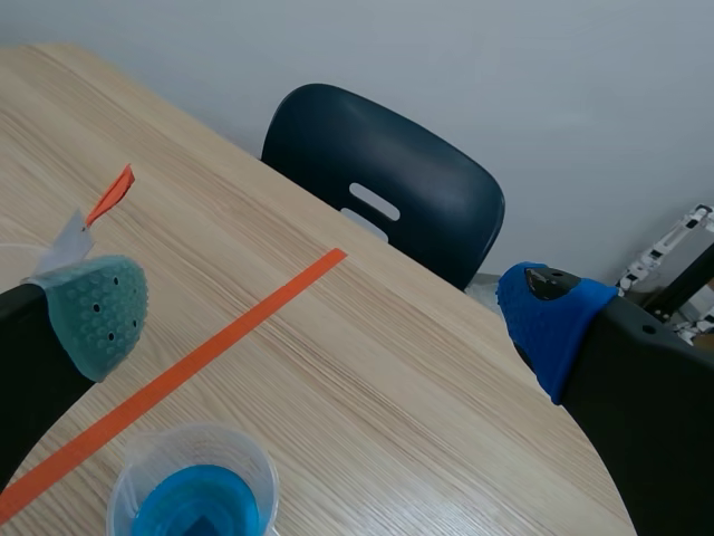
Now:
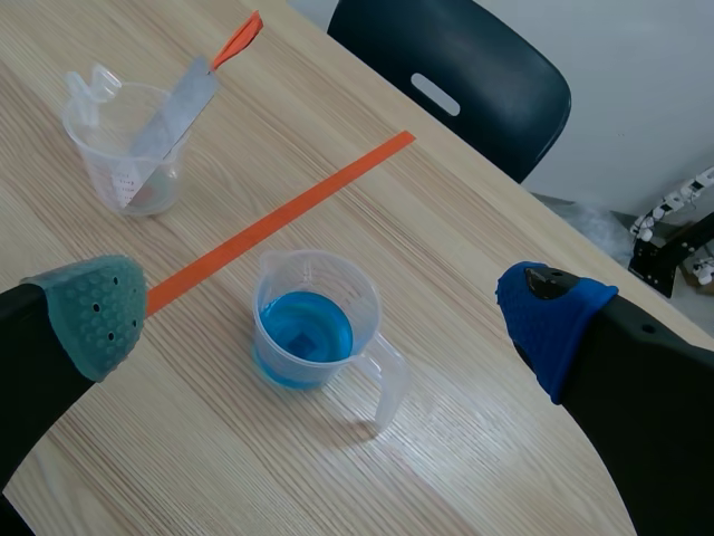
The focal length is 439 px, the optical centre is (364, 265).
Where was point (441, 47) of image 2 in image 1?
[373, 157]
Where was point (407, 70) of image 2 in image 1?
[344, 181]
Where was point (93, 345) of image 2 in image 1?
on the gripper
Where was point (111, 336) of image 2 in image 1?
on the gripper
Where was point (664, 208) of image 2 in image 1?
[630, 278]
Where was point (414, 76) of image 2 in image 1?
[352, 185]
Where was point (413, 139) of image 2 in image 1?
[344, 255]
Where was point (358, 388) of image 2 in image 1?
out of view
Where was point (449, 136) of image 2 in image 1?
[383, 248]
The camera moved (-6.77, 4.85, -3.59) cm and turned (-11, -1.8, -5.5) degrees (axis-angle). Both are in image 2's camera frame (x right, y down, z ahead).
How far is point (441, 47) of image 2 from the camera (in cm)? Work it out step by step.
In image 1: (373, 157)
Lens distortion: small
With the camera's turn undone = (373, 157) rotated by (11, 1.8, 5.5) degrees = (403, 64)
Shift in x = 403 - 441 = -38 px
Pixels from centre = 403 - 364 = 39 px
Depth = (focal length * move right - pixels from centre * move ahead) / shift = (439 * (-6.77) - 39 * (-3.59)) / (-38) = (-2972.03 - (-140.01)) / (-38) = -2832.02 / (-38) = 74.5 cm
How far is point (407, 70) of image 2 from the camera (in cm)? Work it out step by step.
In image 1: (344, 181)
Lens distortion: small
With the camera's turn undone = (344, 181) rotated by (11, 1.8, 5.5) degrees = (370, 88)
Shift in x = 370 - 407 = -37 px
Pixels from centre = 370 - 364 = 6 px
Depth = (focal length * move right - pixels from centre * move ahead) / shift = (439 * (-6.77) - 6 * (-3.59)) / (-37) = (-2972.03 - (-21.54)) / (-37) = -2950.49 / (-37) = 79.7 cm
